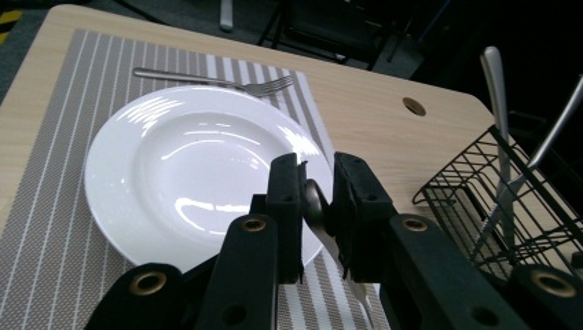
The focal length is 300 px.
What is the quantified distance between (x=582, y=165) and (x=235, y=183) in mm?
1340

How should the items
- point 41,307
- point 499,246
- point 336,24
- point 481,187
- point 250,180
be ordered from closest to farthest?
1. point 41,307
2. point 250,180
3. point 499,246
4. point 481,187
5. point 336,24

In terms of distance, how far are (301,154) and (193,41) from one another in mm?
246

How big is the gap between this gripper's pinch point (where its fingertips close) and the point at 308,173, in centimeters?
18.5

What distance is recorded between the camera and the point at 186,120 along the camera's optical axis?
0.958ft

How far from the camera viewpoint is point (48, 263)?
20.2 centimetres

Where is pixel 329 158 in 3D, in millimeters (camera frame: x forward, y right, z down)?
(368, 48, -7)

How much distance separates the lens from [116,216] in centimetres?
20.4

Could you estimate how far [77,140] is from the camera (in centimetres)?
26.4

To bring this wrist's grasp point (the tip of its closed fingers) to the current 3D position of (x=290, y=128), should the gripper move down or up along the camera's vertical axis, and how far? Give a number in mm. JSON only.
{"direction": "up", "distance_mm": 46}

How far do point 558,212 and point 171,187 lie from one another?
317 millimetres

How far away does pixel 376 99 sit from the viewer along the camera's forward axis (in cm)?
50.2

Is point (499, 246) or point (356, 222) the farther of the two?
point (499, 246)

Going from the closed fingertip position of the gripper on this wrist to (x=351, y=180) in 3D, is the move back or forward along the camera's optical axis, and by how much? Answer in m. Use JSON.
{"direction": "back", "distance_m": 0.026}

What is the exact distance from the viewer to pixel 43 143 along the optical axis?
251 millimetres

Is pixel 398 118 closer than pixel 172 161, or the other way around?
pixel 172 161

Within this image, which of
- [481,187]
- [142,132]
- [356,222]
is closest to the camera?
[356,222]

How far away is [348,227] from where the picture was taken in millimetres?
83

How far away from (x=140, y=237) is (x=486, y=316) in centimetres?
20.7

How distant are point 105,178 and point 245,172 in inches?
4.89

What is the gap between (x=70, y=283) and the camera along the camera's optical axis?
7.85 inches

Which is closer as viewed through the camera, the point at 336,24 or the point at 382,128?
the point at 382,128

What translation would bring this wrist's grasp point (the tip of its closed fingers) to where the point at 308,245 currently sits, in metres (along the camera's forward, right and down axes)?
(0.132, 0.005, 0.060)

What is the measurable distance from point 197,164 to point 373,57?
1.08 meters

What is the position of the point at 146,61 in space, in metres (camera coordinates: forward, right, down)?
(0.359, -0.174, -0.125)

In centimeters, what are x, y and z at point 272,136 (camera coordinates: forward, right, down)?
(31.9, -1.8, -2.9)

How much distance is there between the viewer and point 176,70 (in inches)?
14.48
